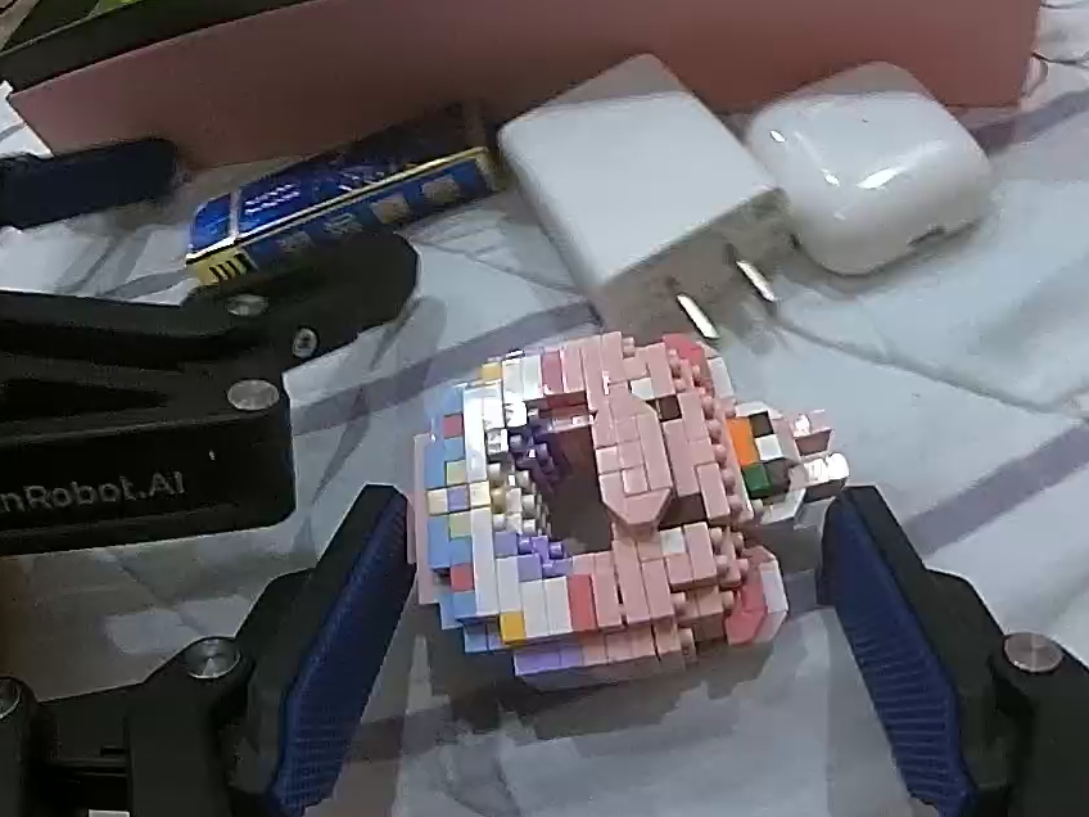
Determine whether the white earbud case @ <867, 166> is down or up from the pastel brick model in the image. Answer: up
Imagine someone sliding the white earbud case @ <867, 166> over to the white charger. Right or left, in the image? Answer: left
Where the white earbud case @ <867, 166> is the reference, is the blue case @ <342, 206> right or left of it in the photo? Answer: left
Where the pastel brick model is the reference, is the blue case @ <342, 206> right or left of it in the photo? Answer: left
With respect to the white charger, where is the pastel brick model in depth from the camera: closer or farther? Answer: closer
